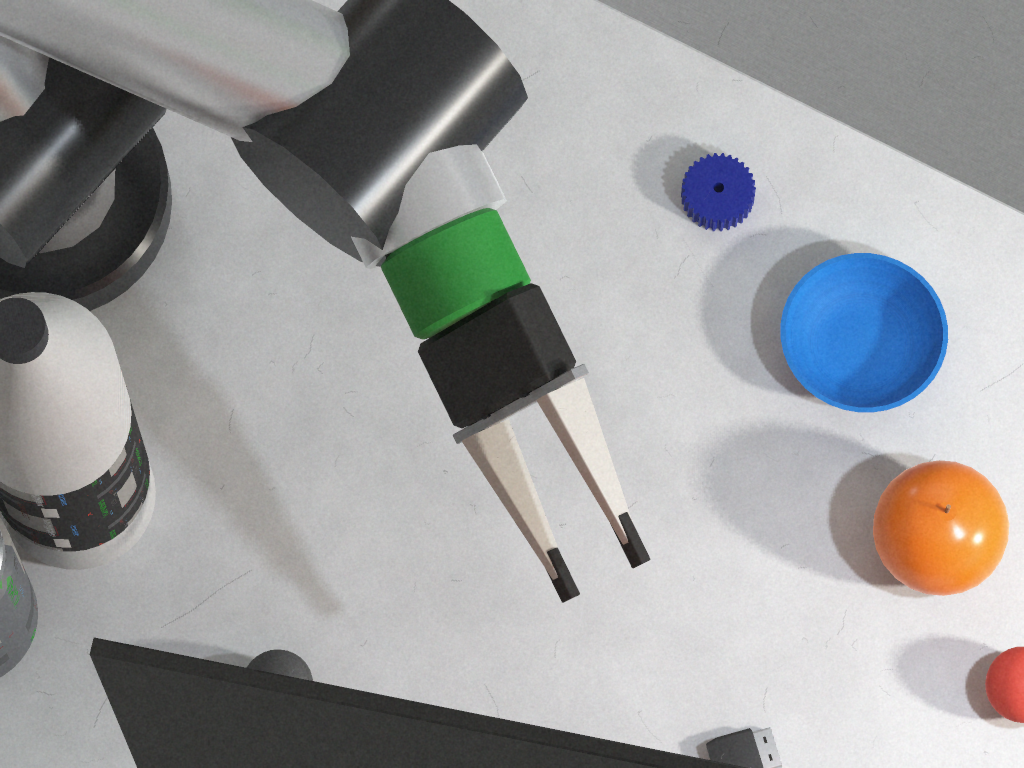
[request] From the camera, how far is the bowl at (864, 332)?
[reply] 8.0 ft.
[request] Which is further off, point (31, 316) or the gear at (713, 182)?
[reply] The gear at (713, 182).
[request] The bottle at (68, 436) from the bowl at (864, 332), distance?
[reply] 1.7 ft.
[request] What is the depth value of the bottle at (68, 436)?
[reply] 7.1 ft.
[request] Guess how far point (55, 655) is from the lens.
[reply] 7.8 ft.
